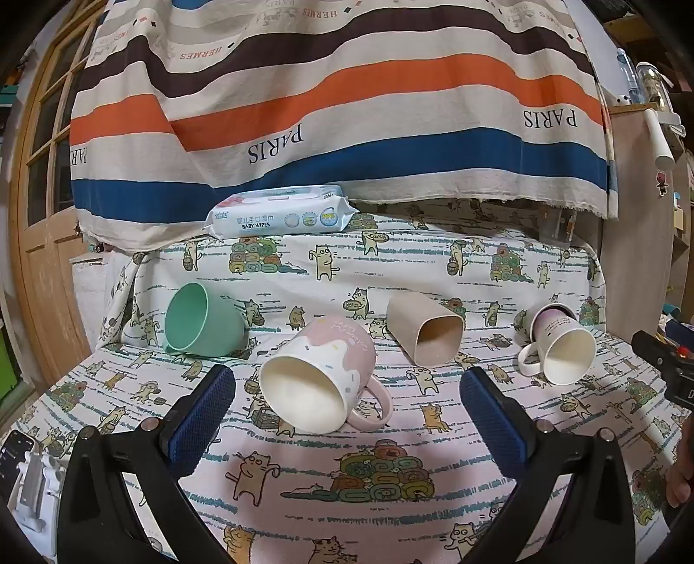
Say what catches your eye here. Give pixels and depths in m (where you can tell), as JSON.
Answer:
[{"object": "tan square cup", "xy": [427, 329]}, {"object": "pink mug", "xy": [319, 374]}, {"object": "cat-print cloth", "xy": [390, 490], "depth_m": 0.153}, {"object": "white-and-purple mug", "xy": [560, 342]}, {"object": "green cup", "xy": [201, 319]}]

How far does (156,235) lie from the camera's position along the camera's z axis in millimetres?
333

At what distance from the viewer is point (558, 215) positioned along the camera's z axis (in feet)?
1.22

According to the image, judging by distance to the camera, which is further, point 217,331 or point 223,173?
point 223,173

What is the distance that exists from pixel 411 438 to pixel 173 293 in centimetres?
39.9

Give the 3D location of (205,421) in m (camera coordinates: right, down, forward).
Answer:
(-0.049, 0.046, 0.076)

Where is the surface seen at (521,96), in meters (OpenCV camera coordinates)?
(0.322, -0.356, 0.311)

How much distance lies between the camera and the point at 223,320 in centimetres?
31.4

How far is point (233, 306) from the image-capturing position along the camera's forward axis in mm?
364

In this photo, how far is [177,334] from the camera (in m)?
0.31

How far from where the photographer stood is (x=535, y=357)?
306mm

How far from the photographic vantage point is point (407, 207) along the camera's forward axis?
511 mm

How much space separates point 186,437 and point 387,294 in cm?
35.2

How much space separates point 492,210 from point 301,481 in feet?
2.01

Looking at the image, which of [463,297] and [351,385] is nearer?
[351,385]

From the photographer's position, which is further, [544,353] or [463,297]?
[463,297]

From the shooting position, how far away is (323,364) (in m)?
0.19

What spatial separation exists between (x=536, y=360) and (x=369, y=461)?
11.07 inches
